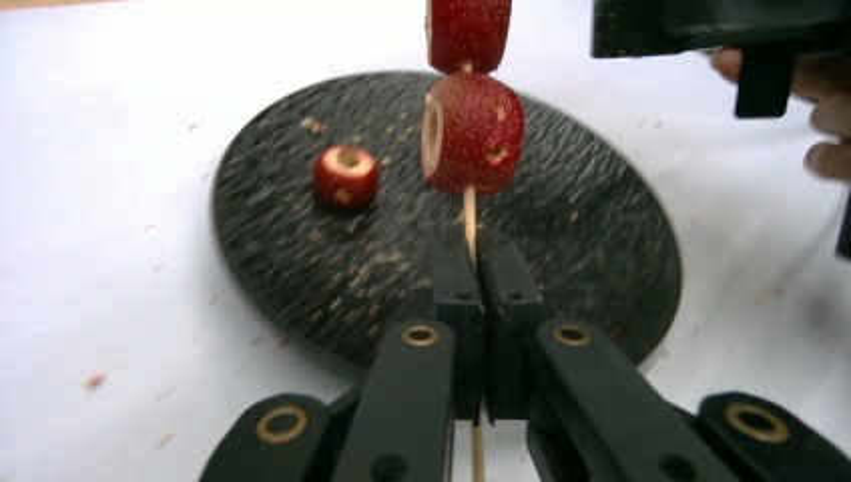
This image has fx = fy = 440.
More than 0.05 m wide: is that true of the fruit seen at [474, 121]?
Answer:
No.
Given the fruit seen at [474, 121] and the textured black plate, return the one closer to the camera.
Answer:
The fruit.
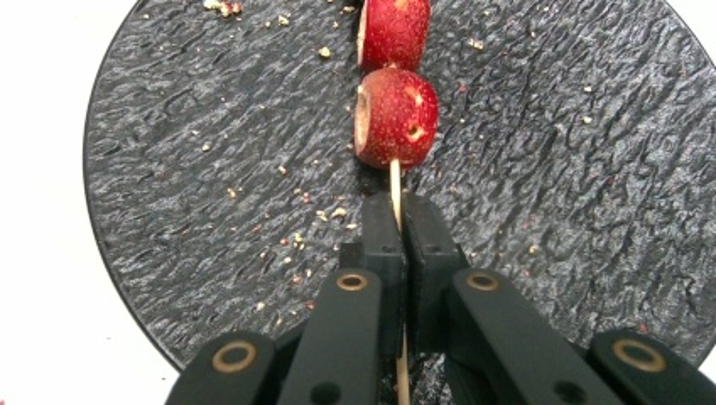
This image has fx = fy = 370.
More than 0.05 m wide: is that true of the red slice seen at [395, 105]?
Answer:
No.
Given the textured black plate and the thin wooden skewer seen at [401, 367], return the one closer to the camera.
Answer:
The thin wooden skewer.
